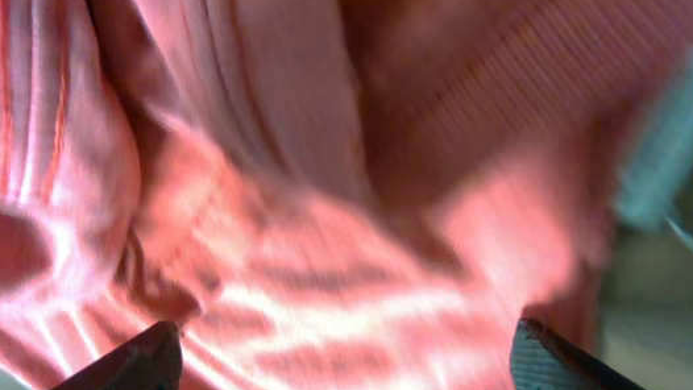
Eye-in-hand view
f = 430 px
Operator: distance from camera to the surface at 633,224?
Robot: 0.087 metres
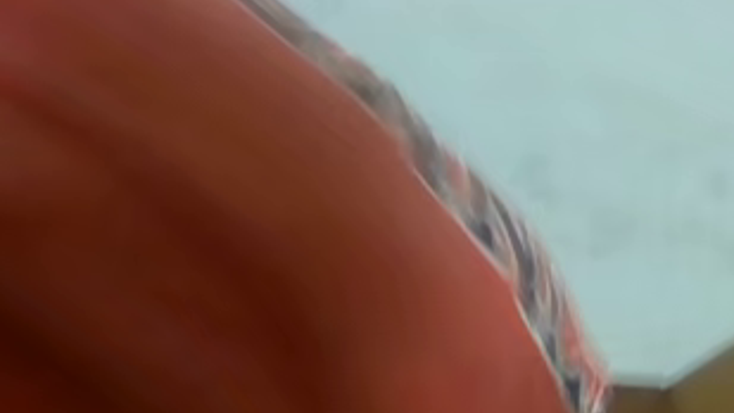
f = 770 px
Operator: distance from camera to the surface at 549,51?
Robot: 0.232 metres
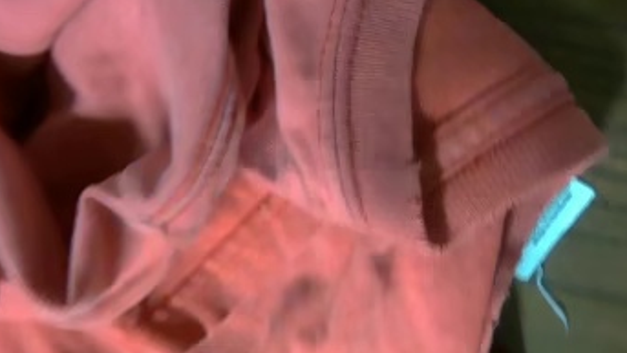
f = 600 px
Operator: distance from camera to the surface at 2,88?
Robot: 0.178 metres
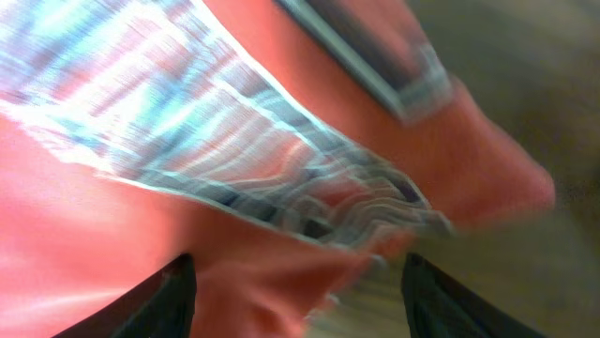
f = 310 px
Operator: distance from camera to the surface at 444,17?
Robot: 0.151 metres
